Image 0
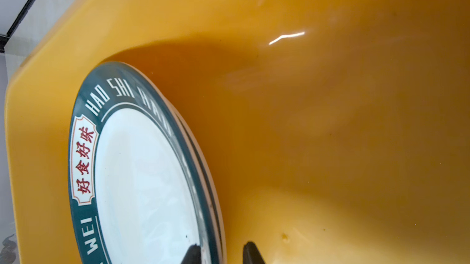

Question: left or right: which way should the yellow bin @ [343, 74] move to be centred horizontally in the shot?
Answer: Left.

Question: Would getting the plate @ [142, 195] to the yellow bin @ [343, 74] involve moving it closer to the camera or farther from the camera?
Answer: Closer.

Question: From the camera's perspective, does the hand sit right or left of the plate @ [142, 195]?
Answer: Right.

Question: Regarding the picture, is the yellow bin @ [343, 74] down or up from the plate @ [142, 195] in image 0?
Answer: Up.

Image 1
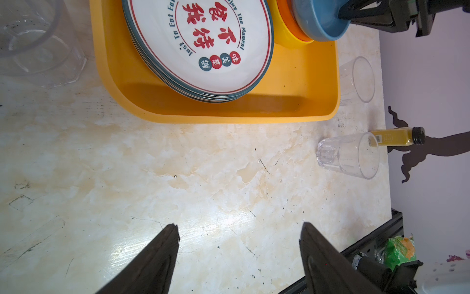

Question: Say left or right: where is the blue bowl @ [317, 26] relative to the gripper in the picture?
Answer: Right.

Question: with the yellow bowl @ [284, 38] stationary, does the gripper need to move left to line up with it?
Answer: No.

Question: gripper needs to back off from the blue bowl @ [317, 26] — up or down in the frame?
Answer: Down.

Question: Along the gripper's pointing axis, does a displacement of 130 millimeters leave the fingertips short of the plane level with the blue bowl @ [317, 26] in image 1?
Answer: Yes.

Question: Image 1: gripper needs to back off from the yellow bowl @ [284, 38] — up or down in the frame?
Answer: Down.

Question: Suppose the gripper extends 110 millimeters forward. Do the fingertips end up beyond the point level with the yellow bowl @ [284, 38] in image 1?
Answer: No.

